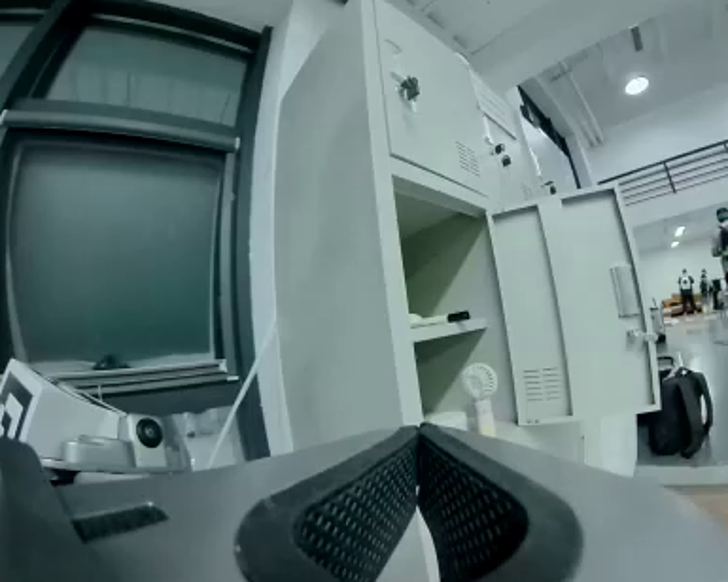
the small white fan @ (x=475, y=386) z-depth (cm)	43.6
